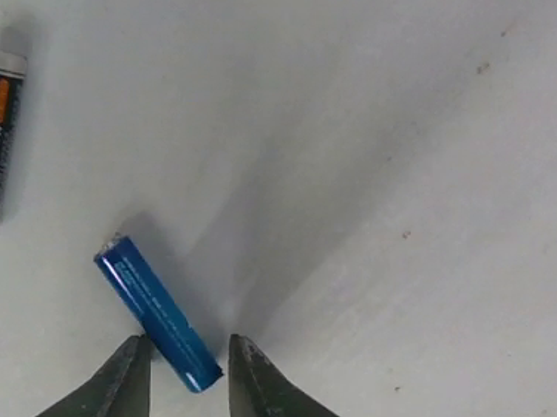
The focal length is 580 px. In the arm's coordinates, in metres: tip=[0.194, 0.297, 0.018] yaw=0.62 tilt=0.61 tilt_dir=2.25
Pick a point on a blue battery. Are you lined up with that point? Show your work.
Blue battery: pixel (121, 263)
Where the gripper would land, going straight down: (187, 348)
Gap right in the picture: about -0.016 m
Gap up in the picture: about 0.022 m
Picture right, in the arm's axes = (cos(yaw), sin(yaw)) = (cos(0.62), sin(0.62)) = (0.814, 0.581)
Picture up, in the arm's axes = (-sin(yaw), cos(yaw)) = (-0.581, 0.814)
Move = gap right * picture right + gap up * picture up = -0.016 * (0.814, 0.581) + 0.022 * (-0.581, 0.814) = (-0.026, 0.009) m
New position = tip + move = (0.194, 0.297) + (-0.026, 0.009) = (0.168, 0.306) m
Length of the move = sqrt((-0.026)^2 + 0.009^2) = 0.028 m
Lined up (within 0.02 m)? 0.028 >= 0.02, so no
